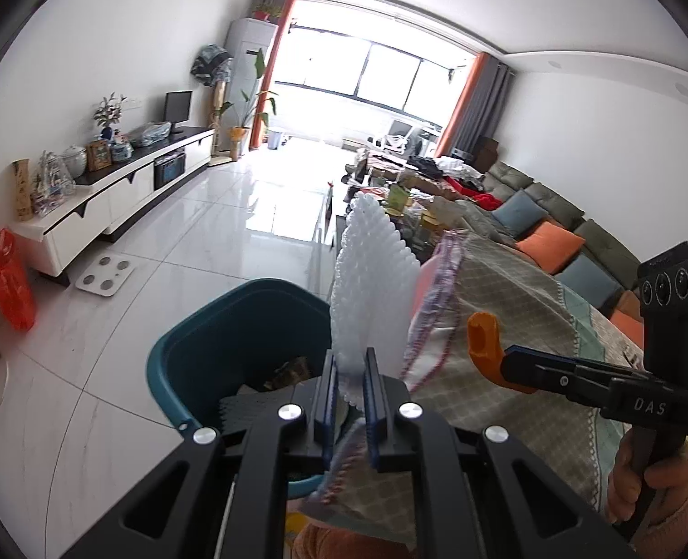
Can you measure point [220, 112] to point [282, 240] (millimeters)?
They're about 1871 millimetres apart.
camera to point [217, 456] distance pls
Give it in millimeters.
Point [217, 456] sits about 58 millimetres away.
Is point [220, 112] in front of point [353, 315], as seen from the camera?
nope
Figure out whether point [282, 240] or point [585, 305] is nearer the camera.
The closer one is point [585, 305].
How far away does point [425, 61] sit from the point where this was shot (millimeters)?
3582 millimetres, roughly.
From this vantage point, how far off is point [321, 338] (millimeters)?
Somewhere near 324 millimetres.
